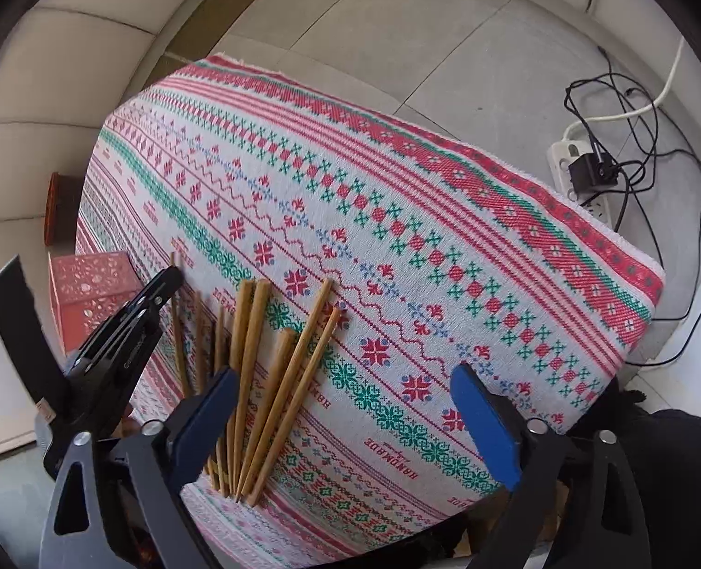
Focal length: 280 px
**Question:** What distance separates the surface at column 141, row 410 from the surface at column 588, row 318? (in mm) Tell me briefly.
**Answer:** Roughly 486 millimetres in a straight line.

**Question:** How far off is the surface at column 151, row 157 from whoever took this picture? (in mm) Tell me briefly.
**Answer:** About 218 millimetres from the camera.

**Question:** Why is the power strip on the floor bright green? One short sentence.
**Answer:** The power strip on the floor is white, not bright green.

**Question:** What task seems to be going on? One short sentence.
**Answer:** A gripper seems to be picking up or arranging wooden sticks on a table.

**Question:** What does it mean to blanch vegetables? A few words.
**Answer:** Boil briefly, then chill in ice water

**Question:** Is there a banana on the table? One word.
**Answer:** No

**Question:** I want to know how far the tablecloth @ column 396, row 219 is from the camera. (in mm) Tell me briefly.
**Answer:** 132 millimetres.

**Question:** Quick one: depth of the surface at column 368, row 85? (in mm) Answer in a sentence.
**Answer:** It's 384 millimetres away.

